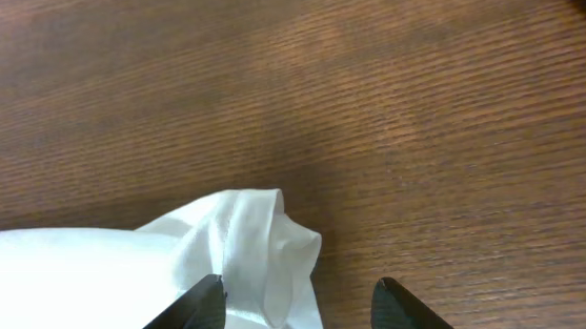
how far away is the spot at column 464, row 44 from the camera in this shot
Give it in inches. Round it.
6 inches

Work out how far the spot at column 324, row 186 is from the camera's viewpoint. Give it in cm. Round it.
14 centimeters

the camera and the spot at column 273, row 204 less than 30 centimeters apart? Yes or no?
Yes

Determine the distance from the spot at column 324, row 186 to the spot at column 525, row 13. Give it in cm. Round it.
11 centimeters

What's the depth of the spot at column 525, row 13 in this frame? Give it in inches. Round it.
5 inches

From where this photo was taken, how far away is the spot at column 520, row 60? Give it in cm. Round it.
14 centimeters

